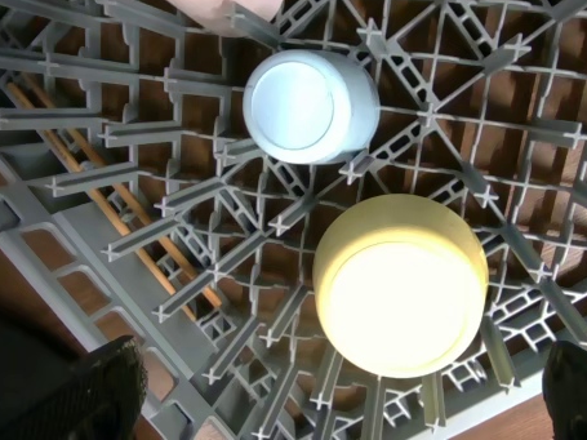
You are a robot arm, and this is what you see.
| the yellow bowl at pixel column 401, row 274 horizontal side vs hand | Right |
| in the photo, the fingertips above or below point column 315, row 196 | Below |
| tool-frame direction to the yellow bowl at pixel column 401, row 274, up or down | Down |
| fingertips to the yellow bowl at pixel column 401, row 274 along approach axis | 13.0 centimeters |
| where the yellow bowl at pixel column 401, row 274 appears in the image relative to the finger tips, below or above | Above |
